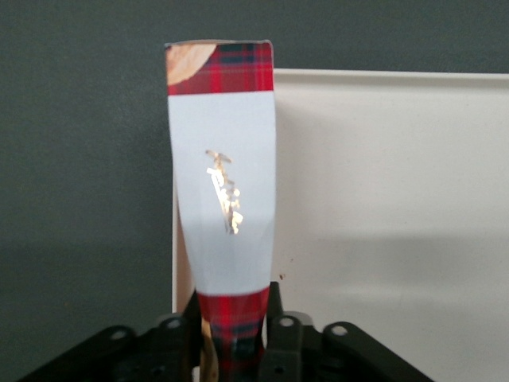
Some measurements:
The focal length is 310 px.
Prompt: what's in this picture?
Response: A gripper with black fingers is holding a slim carton with a white panel and tartan ends, over a pale tray on a dark surface.

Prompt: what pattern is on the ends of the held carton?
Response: red and navy plaid

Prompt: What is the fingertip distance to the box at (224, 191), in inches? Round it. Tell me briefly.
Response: The gap is 3in.

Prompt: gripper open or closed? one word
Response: closed

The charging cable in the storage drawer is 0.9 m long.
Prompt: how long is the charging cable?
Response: The charging cable is 0.9 m long.

